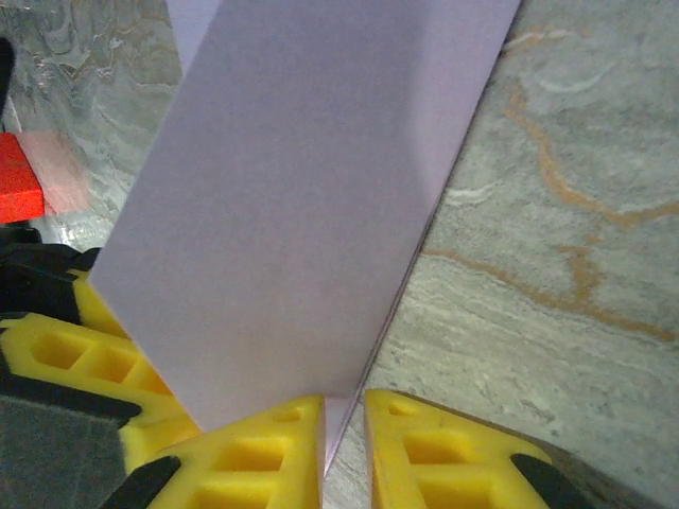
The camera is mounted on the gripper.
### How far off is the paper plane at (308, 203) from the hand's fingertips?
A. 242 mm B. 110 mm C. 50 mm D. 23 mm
C

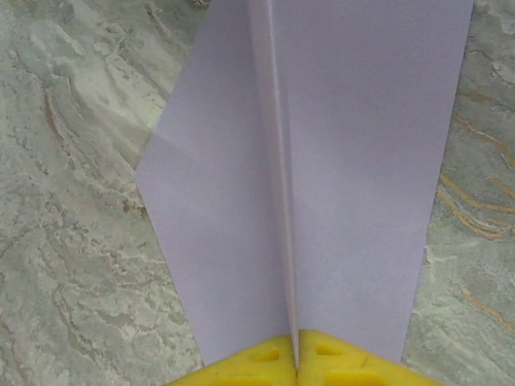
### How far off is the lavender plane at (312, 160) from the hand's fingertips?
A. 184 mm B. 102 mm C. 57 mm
C

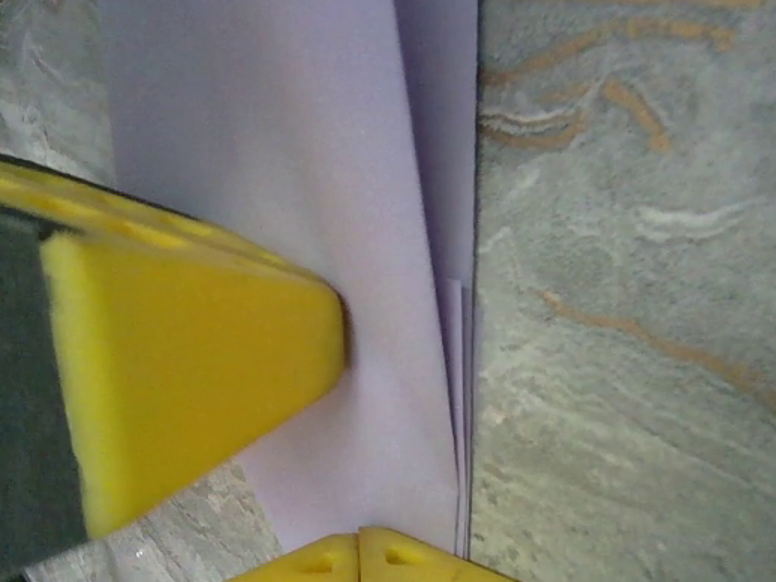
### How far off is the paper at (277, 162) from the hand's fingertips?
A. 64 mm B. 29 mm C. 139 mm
A

